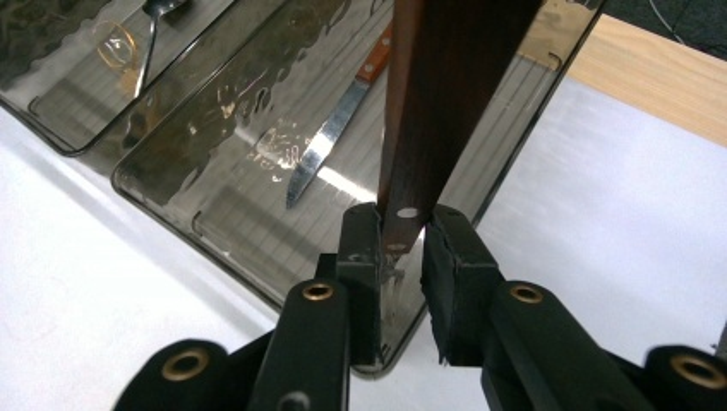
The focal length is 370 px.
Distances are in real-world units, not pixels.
### How long would a straight line from point 38,391 to point 672,137 be?
Approximately 16.7 in.

### Please tell me the depth of point 38,391 as seen from the camera.
Approximately 8.5 in.

### what depth is point 107,266 at
Approximately 9.4 in.

### How far from the camera would you say point 516,249 is?
Approximately 9.0 in.

### which of point 669,317 and point 707,28 does the camera see from farther away
Point 707,28.

### What's the distance between point 669,317 and point 516,249?
Approximately 3.5 in.

